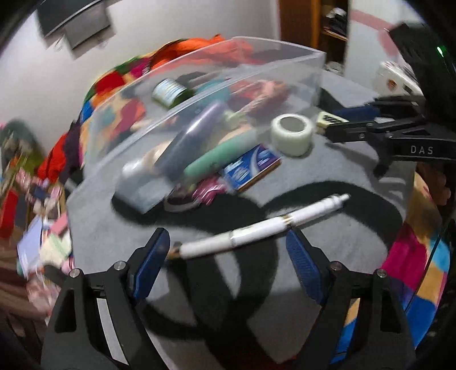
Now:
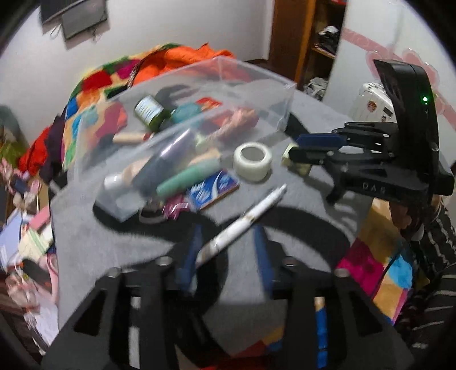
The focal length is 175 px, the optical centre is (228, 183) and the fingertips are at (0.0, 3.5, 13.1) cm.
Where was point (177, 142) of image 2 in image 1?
[205, 117]
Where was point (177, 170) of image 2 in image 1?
[207, 148]
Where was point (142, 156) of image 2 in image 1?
[166, 138]
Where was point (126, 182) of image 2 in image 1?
[149, 167]
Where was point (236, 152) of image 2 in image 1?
[272, 123]
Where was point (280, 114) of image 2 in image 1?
[311, 87]
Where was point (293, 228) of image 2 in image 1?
[346, 206]
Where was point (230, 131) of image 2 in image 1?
[262, 104]
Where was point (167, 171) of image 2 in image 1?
[196, 151]
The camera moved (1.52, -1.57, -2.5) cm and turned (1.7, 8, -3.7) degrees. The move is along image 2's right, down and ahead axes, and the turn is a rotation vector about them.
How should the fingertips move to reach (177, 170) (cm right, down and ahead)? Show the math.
Match in image 1: (207, 148)
Lens distortion: small
With the camera's turn undone = (207, 148) rotated by (-1.7, -8, 3.7) degrees = (184, 150)
Shift in y = 150 - 170 = -20 px
Pixels from centre = 150 - 183 = -33 px
Depth = (focal length * move down - pixels from centre * move ahead) / shift = (175 * (-1.57) - (-33) * (-2.5)) / (-20) = (-274.75 - 82.5) / (-20) = -357.25 / (-20) = 17.9 cm
Right of the camera ≈ -5.4 cm
Down from the camera ≈ -1.4 cm
From the fingertips = (right, down, depth) - fingertips = (-5.4, -1.4, 17.9) - (0.0, 3.5, 13.1) = (-5.4, -4.9, 4.8) cm
Between the fingers? no
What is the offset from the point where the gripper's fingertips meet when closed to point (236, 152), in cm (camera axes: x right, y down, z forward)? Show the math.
Match in image 1: (272, 123)
Lens distortion: too large to triangulate
Estimated depth ≈ 18.3 cm
Right of the camera = (x - centre x) * depth / focal length = (236 - 228) * 18.3 / 175 = 0.8 cm
Down from the camera = (y - centre y) * depth / focal length = (152 - 183) * 18.3 / 175 = -3.2 cm
From the fingertips = (right, down, depth) - fingertips = (0.8, -3.2, 18.3) - (0.0, 3.5, 13.1) = (0.8, -6.7, 5.2) cm
Between the fingers? no
